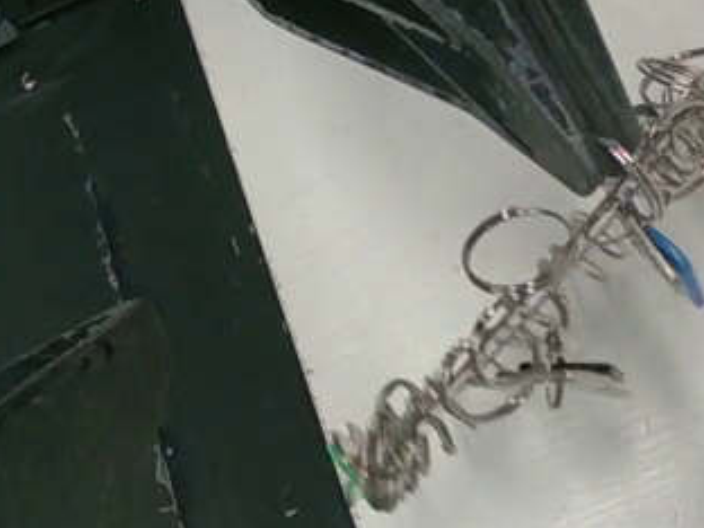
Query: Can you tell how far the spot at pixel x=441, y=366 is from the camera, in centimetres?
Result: 38.0 cm
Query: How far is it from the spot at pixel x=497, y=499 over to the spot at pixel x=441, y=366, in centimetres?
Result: 5.7 cm
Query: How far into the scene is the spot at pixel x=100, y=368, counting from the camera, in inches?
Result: 4.9 in
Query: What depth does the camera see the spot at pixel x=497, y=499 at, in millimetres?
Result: 346 mm
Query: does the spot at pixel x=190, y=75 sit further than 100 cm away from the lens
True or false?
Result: False
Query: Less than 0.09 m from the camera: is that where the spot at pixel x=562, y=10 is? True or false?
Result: False
